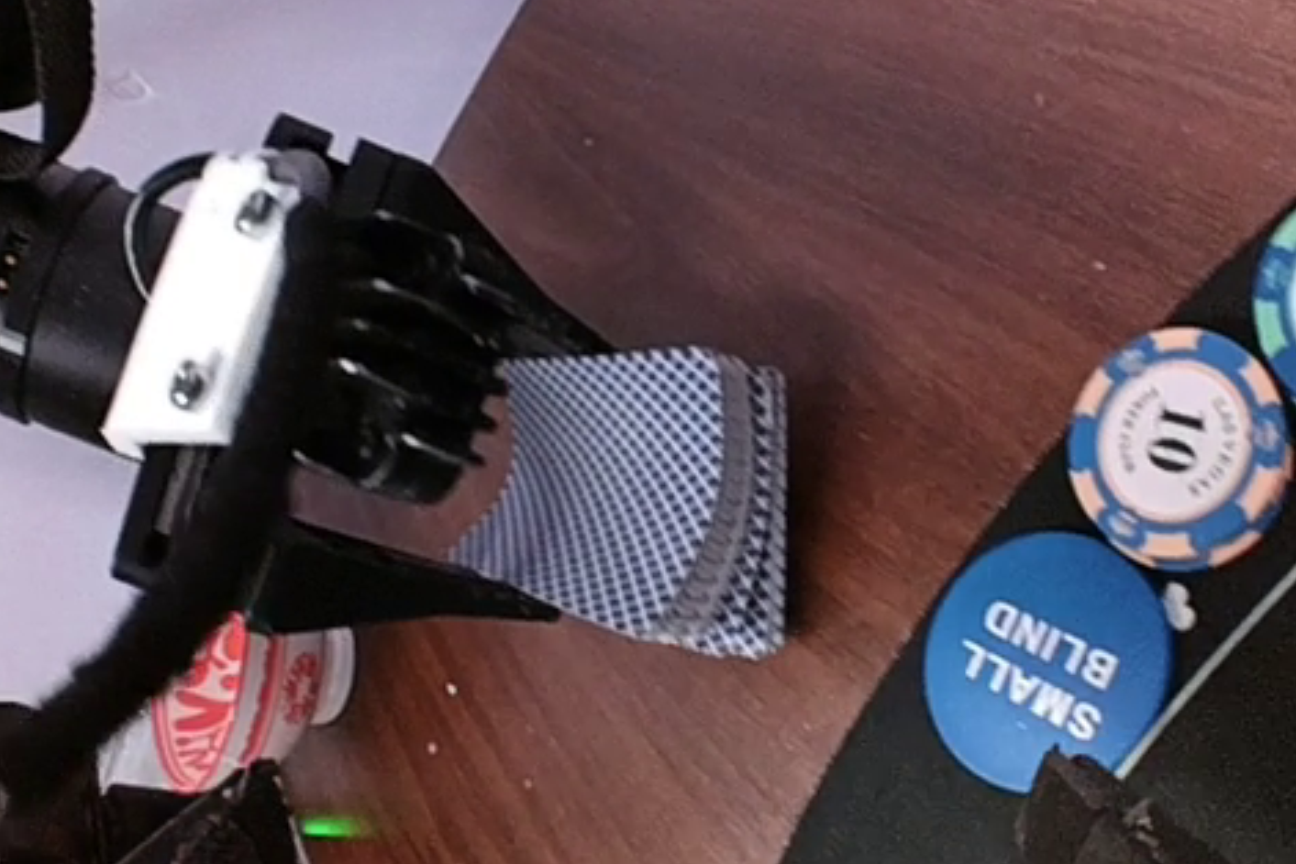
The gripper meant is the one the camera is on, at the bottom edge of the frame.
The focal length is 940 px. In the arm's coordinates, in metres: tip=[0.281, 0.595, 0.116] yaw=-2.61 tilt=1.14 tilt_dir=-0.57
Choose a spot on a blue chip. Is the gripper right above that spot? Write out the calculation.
Blue chip: pixel (1049, 653)
Going straight down, the gripper lands at: (1009, 800)
Error right in the image: about 0.012 m
Error up in the image: about 0.026 m
Image right, in the arm's axes = (cos(yaw), sin(yaw)) = (cos(-2.61), sin(-2.61)) = (-0.862, -0.507)
Image up, in the arm's axes = (-sin(yaw), cos(yaw)) = (0.507, -0.862)
Move = error right * image right + error up * image up = 0.012 * (-0.862, -0.507) + 0.026 * (0.507, -0.862) = (0.003, -0.028) m
New position = tip + move = (0.281, 0.595) + (0.003, -0.028) = (0.284, 0.567) m
Distance to move = sqrt(0.003^2 + (-0.028)^2) = 0.028 m
Lined up (within 0.02 m)? 0.028 >= 0.02, so no
